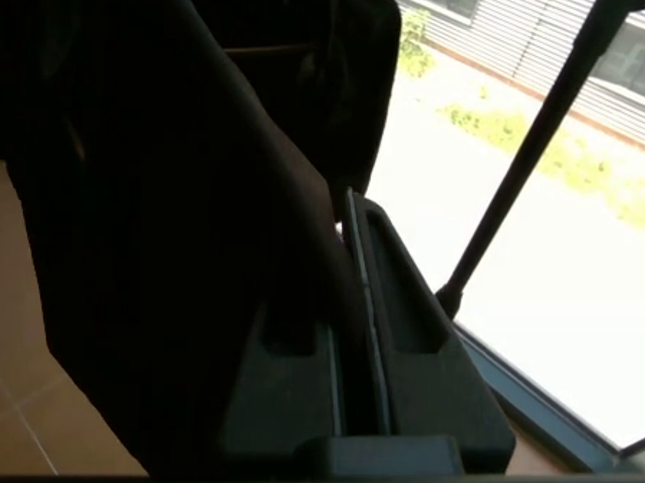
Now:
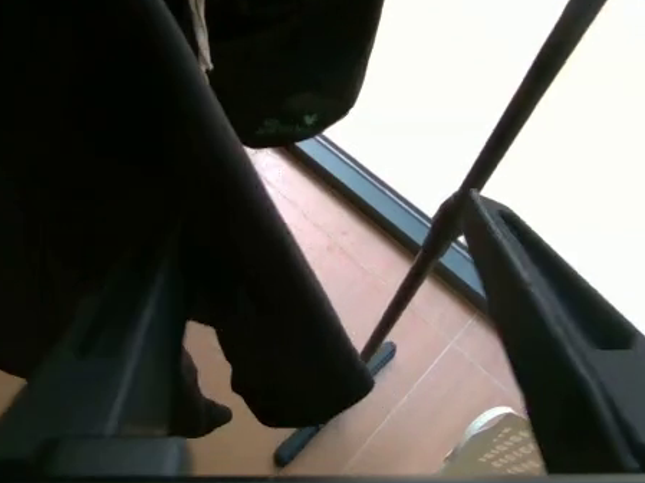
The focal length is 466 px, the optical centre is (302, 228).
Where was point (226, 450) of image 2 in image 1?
out of view
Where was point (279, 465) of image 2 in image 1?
out of view
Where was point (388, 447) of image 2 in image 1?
out of view
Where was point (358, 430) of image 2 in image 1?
out of view
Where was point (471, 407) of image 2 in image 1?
out of view
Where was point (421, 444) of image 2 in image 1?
out of view
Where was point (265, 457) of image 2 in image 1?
out of view
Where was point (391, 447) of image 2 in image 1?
out of view
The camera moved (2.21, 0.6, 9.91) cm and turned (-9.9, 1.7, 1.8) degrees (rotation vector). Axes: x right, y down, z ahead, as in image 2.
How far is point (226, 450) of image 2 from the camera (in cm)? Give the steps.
In image 1: out of view, so can't triangulate
Depth ≈ 106.9 cm
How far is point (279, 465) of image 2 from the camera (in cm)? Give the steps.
In image 1: out of view, so can't triangulate
Depth ≈ 104.8 cm
